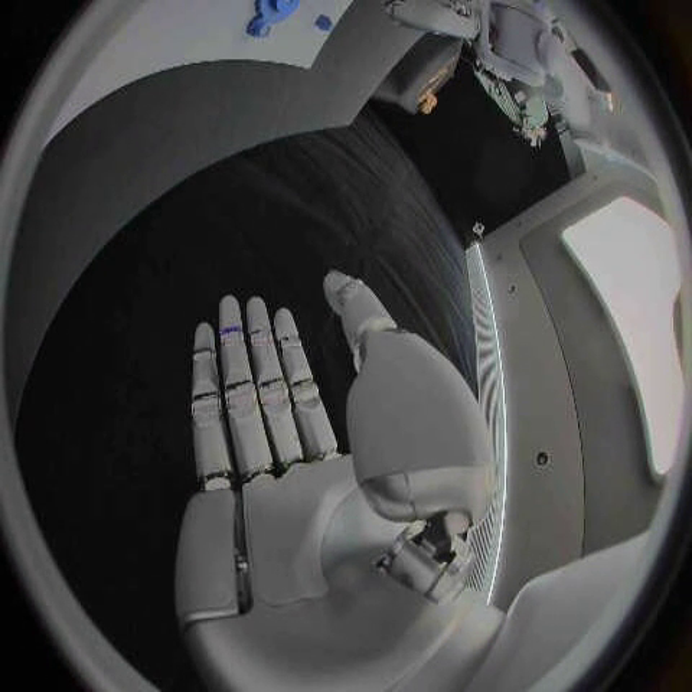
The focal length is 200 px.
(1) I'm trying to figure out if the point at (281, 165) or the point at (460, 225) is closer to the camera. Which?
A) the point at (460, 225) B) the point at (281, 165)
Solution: B
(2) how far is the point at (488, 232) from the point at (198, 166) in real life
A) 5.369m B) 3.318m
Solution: B
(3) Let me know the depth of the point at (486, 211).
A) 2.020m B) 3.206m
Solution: A
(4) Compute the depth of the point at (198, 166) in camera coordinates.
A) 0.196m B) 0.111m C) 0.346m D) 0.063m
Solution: A
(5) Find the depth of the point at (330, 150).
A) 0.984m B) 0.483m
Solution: A
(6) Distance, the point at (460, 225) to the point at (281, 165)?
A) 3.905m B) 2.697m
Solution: B
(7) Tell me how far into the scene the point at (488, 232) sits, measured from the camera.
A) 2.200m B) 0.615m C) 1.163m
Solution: A
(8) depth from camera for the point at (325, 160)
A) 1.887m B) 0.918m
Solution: B
